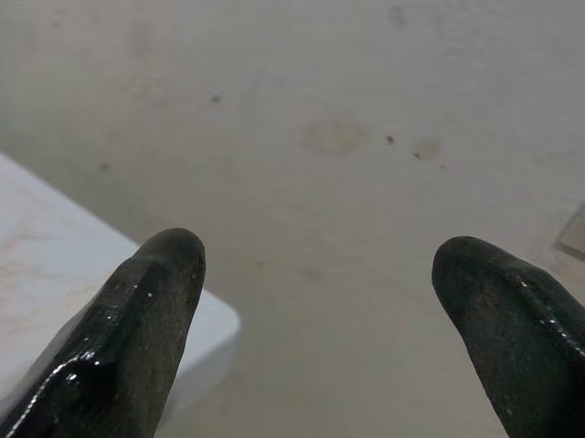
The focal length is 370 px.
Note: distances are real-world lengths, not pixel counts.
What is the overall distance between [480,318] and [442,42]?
0.339 metres

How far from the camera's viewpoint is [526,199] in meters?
0.340

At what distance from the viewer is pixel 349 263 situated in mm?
426

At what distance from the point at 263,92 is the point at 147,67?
0.628 feet

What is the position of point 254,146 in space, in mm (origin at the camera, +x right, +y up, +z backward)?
(-50, 88, -455)

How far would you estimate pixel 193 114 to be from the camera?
1.596ft

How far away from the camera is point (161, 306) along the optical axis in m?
0.070

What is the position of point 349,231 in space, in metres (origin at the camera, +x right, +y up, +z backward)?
(0.061, -0.015, -0.420)

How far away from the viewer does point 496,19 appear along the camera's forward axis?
325 millimetres

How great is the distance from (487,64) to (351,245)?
0.727 ft

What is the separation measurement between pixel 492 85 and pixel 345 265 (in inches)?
9.16

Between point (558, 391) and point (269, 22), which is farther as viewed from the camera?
point (269, 22)

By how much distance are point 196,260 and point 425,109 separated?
33.2cm

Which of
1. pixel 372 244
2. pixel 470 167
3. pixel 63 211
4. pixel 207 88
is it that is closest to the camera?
pixel 63 211

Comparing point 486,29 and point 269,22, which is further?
point 269,22

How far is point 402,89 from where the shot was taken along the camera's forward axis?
370mm

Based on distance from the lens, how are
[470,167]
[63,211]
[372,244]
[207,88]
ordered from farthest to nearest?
[207,88] → [372,244] → [470,167] → [63,211]

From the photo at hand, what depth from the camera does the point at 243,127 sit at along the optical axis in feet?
1.498

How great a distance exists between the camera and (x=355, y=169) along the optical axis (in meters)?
0.405

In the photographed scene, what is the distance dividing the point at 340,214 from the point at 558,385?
14.26 inches

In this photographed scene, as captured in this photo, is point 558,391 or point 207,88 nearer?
point 558,391

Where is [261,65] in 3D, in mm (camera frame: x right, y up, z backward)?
(-39, 179, -433)

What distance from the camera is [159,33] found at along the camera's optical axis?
491 mm
